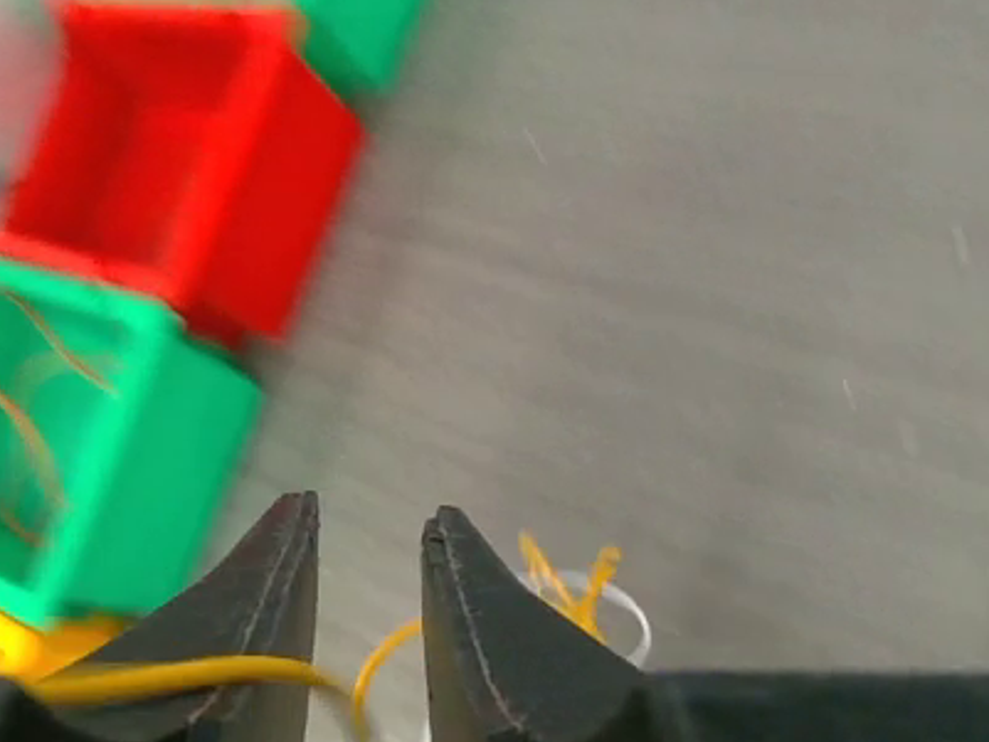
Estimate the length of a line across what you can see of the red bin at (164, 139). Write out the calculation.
Physical size ≈ 11.5 cm
Edge pixels: (118, 283), (227, 6)
Size in the image = sqrt((227 - 118)^2 + (283 - 6)^2) = 298 px
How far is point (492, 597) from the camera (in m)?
0.103
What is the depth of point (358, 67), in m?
0.403
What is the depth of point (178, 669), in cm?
8.1
